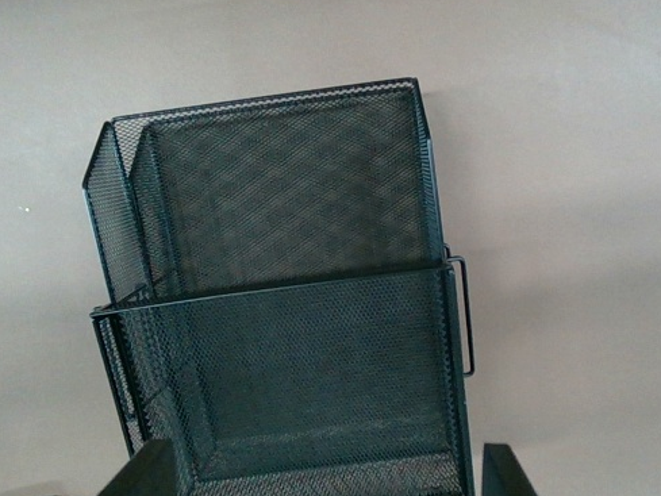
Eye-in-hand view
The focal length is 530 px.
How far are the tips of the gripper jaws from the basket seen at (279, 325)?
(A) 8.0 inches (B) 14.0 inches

(B)

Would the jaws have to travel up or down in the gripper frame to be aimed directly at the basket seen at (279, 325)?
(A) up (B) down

(B)

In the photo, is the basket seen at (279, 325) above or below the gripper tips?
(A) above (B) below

(A)

